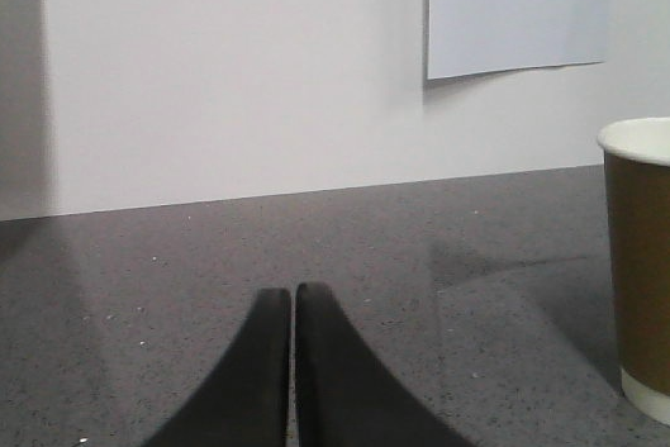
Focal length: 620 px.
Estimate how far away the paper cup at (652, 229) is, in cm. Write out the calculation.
True size ≈ 14.5 cm
Edge pixels: (652, 118), (652, 417)
Size in the image = 417 - 118 = 299 px
Depth = focal length · true size / size in the image = 620 · 14.5 / 299 = 30.1 cm
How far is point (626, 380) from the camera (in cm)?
30.9
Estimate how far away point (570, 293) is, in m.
0.416
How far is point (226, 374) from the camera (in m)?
0.084
